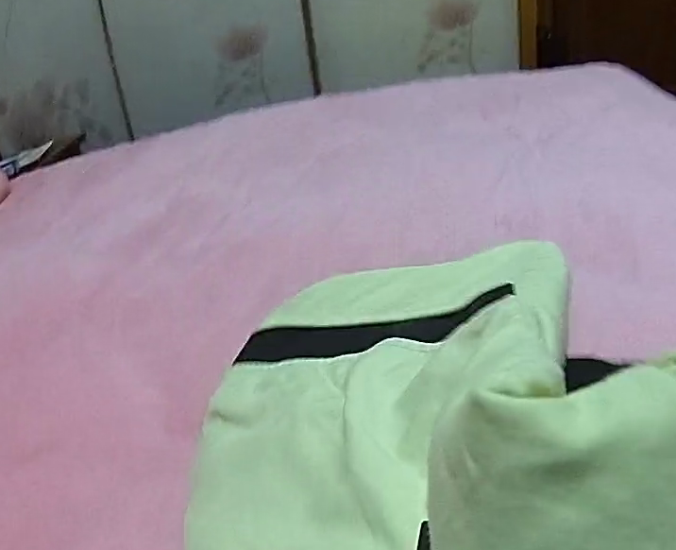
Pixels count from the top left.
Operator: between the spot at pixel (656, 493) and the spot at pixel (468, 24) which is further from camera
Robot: The spot at pixel (468, 24), it's more distant.
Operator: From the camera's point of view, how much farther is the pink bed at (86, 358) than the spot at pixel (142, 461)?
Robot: It's 0.15 m farther away.
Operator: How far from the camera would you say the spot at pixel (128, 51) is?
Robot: Roughly 1.81 m.
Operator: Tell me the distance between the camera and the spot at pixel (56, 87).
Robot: I'd say 1.87 m.
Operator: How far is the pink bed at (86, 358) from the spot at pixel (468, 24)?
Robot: roughly 1.62 m
